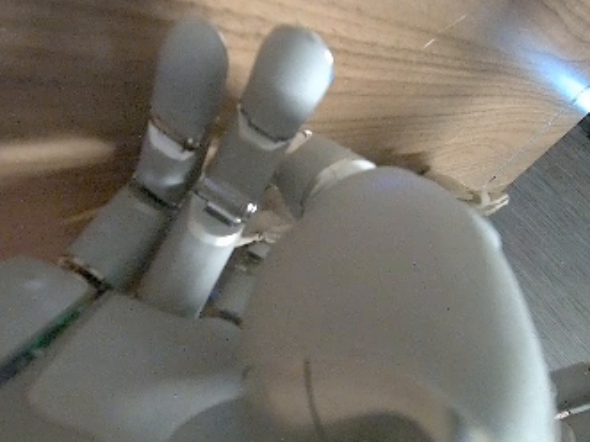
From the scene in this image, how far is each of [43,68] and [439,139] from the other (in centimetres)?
25.5

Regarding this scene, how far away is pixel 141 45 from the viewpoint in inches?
3.72

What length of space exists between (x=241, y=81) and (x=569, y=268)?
233.2 cm

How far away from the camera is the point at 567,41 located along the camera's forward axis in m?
0.294

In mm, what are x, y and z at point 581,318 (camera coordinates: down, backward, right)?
(428, -1973, 1356)

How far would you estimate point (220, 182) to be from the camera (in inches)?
3.61

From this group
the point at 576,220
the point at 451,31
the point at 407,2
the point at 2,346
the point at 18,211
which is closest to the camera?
the point at 2,346

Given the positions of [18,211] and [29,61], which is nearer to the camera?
[29,61]

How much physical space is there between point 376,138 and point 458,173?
0.214 meters

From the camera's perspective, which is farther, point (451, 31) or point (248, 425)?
point (451, 31)

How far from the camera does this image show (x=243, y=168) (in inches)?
3.53

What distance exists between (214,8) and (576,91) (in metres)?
0.475

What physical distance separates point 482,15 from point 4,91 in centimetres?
19.3

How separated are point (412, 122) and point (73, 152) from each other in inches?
7.21

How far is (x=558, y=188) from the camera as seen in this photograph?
81.46 inches

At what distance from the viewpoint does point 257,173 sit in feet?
0.296

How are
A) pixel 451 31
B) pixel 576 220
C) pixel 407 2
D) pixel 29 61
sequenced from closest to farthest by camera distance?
1. pixel 29 61
2. pixel 407 2
3. pixel 451 31
4. pixel 576 220

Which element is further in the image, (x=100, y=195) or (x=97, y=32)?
(x=100, y=195)

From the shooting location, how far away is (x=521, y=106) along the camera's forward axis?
0.350 metres

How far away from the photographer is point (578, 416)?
227 millimetres

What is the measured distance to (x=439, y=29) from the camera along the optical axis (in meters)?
0.176

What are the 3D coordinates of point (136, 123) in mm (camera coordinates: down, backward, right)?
(-26, -111, -46)

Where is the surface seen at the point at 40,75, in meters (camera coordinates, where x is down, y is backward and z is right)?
(-0.030, -0.085, -0.057)
